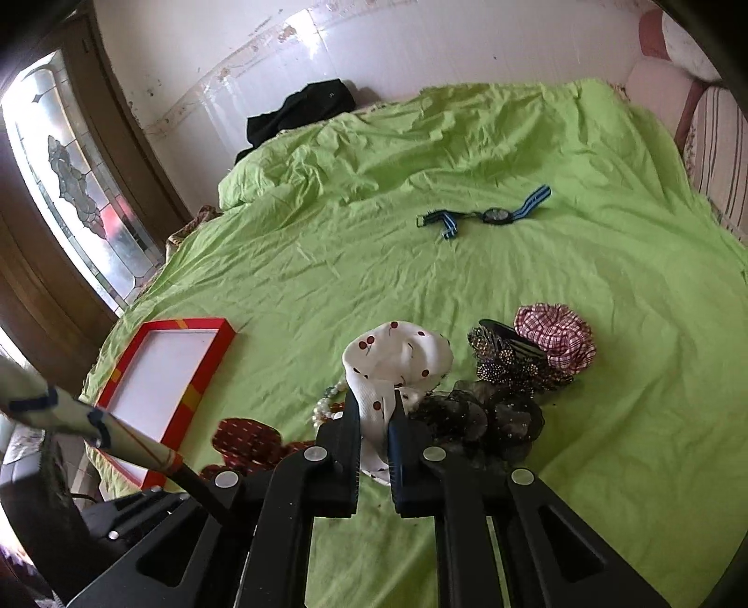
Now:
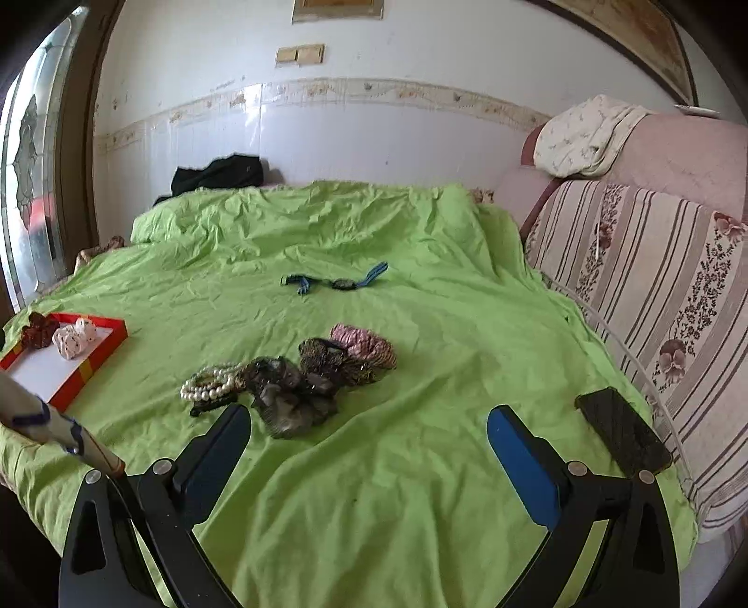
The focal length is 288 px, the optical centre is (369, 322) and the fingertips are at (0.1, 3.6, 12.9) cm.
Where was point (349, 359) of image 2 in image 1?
[545, 370]
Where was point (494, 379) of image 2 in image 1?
[694, 377]
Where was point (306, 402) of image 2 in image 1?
[495, 454]
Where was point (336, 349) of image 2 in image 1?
[528, 350]
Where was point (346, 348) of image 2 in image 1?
[543, 352]
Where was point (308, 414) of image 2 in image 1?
[498, 471]
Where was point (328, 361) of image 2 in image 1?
[517, 373]
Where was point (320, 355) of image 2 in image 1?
[504, 360]
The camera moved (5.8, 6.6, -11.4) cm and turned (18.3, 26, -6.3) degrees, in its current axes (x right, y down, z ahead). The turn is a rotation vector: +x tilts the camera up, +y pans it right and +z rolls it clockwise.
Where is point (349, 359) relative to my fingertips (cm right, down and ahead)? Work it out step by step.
Match in image 1: (545, 370)
Lens distortion: significant, but it mostly cancels in the depth
Corrected for the turn = (545, 370) rotated by (-18.3, -26, 6.3) degrees = (395, 471)
Parallax in y = 471 − 359 = 112 px
Pixels from centre = 471 − 322 = 149 px
Depth = (focal length × move down − pixels from centre × move ahead) ÷ parallax = (288 × 6.6 − 149 × (-11.4)) ÷ 112 = (1900.8 − (-1698.6)) ÷ 112 = 3599.4 ÷ 112 = 32.1 cm
Right of the camera = (x − centre x) × depth ÷ focal length = (349 − 369) × 32.1 ÷ 288 = -2.2 cm
Down from the camera = (y − centre y) × depth ÷ focal length = (359 − 322) × 32.1 ÷ 288 = 4.1 cm
Offset = (right, down, depth) − fingertips = (-2.2, 4.1, 32.1) − (0.1, 3.6, 12.9) = (-2.3, 0.5, 19.2) cm
Would closing now pinch that exact spot? no
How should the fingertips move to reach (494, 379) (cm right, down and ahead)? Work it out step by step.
Match in image 1: (694, 377)
Lens distortion: too large to triangulate
Estimated depth ≈ 33.7 cm
Right of the camera ≈ 16.0 cm
Down from the camera ≈ 7.2 cm
Offset = (right, down, depth) − fingertips = (16.0, 7.2, 33.7) − (0.1, 3.6, 12.9) = (15.9, 3.6, 20.8) cm
Would closing now pinch that exact spot? no
